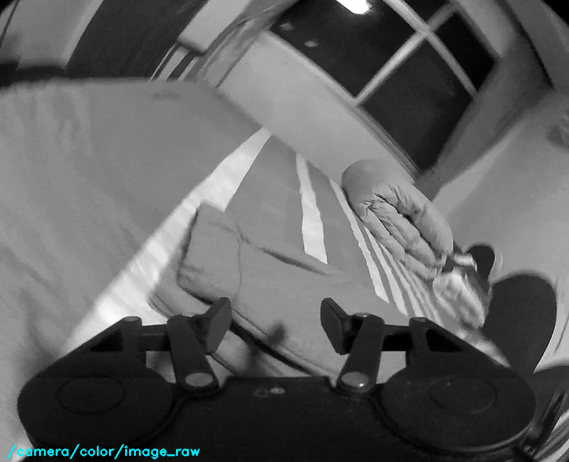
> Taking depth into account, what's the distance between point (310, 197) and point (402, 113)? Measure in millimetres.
1445
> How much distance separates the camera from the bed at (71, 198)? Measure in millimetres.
190
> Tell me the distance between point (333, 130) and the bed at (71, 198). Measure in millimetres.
1711
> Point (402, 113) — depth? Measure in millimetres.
1609
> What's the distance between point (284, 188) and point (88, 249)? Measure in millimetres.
518
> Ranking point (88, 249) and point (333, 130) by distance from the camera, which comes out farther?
point (333, 130)
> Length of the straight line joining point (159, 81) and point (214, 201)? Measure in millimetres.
561
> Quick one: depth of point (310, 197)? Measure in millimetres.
731
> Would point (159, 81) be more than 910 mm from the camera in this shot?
No.
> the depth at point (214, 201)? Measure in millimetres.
375
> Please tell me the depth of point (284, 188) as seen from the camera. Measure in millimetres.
645
